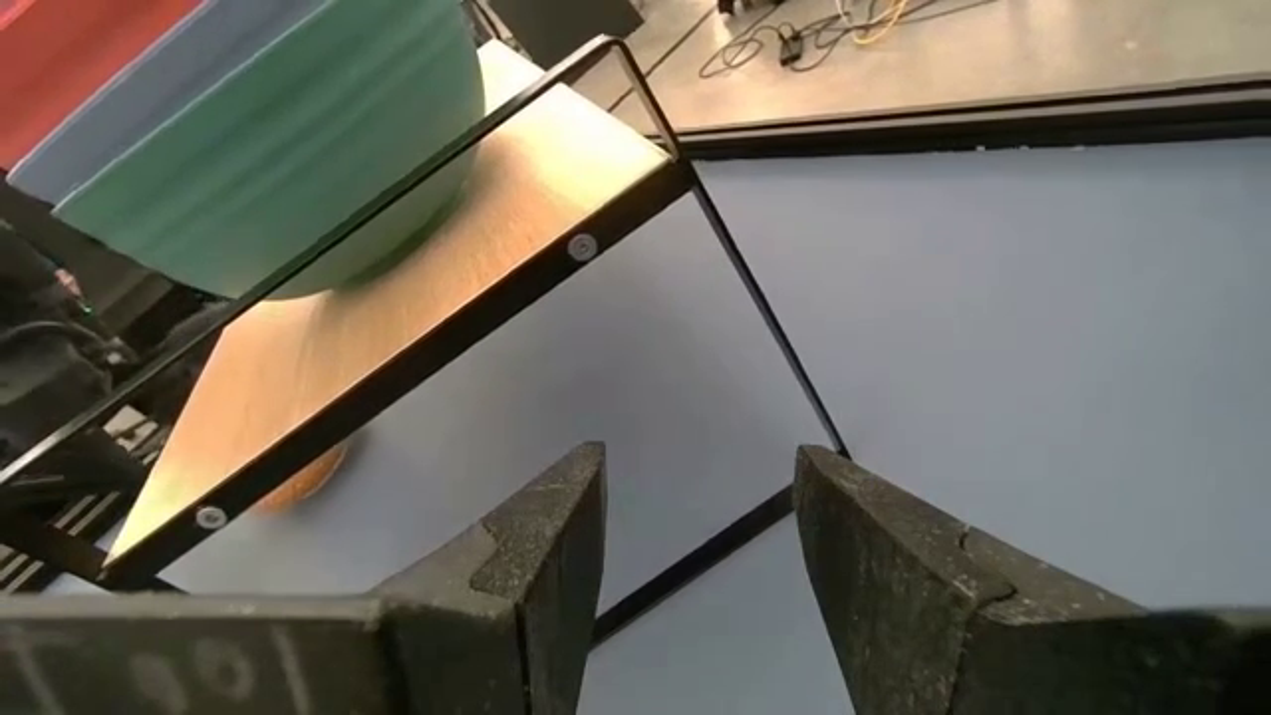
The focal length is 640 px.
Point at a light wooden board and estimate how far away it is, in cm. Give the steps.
Position in the image: (563, 159)
Endpoints: (169, 442), (619, 123)
Apparent span = √((619 - 169)² + (442 - 123)²) = 552 px
Actual span ≈ 20.6 cm
Depth = focal length × actual span / apparent span = 640 × 20.6 / 552 = 23.9 cm
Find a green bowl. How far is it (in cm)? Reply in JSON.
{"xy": [314, 126], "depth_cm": 18.0}
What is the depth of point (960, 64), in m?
2.271
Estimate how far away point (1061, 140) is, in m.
0.343
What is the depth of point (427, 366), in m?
0.186
